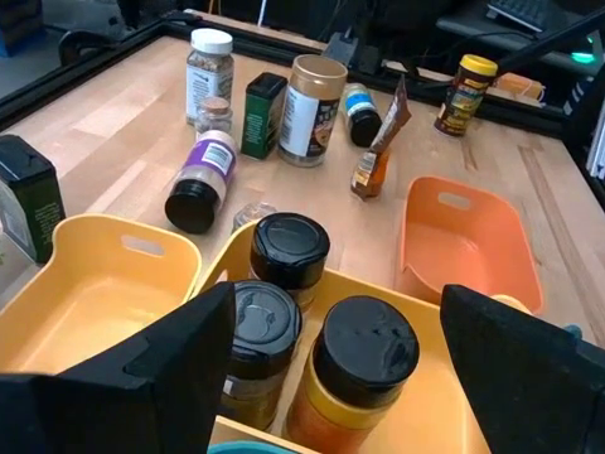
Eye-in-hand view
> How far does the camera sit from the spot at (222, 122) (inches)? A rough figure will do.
It's roughly 17 in from the lens.
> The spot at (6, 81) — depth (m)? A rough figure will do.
It's roughly 2.11 m from the lens.
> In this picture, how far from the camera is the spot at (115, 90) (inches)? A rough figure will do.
About 21 in from the camera.
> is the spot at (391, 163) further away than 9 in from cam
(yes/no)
Yes.
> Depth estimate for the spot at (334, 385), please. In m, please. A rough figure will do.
I'd estimate 0.17 m.
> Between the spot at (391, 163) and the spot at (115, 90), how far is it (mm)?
It comes to 376 mm.
